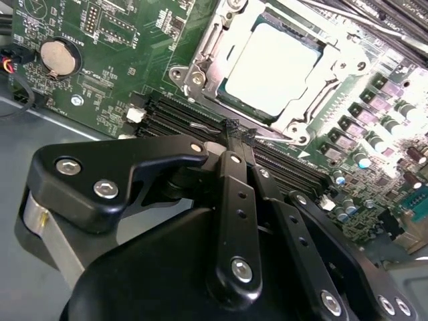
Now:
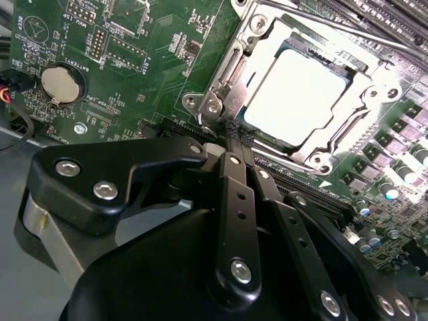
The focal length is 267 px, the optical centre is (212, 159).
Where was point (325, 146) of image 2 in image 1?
[301, 117]
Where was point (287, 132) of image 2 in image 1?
[266, 102]
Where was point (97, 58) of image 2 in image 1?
[91, 33]
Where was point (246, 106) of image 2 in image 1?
[227, 78]
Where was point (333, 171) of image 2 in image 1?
[310, 142]
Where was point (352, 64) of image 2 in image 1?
[322, 37]
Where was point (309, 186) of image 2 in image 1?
[289, 157]
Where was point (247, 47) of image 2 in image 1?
[226, 22]
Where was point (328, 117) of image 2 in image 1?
[303, 88]
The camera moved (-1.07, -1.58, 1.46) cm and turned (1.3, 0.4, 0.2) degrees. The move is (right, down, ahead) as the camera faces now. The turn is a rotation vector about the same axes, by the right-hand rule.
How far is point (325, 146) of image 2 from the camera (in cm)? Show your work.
Match in image 1: (301, 117)
Lens distortion: small
Without the rotation = (301, 117) rotated by (-1.3, -0.4, -0.2) degrees = (299, 123)
Shift in x = 299 - 325 = -26 px
Pixels from centre = 299 - 212 = 87 px
Depth = (focal length * move right - pixels from centre * move ahead) / shift = (267 * (-1.07) - 87 * 1.46) / (-26) = (-285.69 - 127.02) / (-26) = -412.71 / (-26) = 15.9 cm
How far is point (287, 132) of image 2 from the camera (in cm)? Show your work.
Match in image 1: (266, 102)
Lens distortion: small
Without the rotation = (266, 102) rotated by (-1.3, -0.4, -0.2) degrees = (264, 108)
Shift in y = 108 - 132 = -24 px
Pixels from centre = 108 - 159 = -51 px
Depth = (focal length * move down - pixels from centre * move ahead) / shift = (267 * (-1.58) - (-51) * 1.46) / (-24) = (-421.86 - (-74.46)) / (-24) = -347.4 / (-24) = 14.5 cm
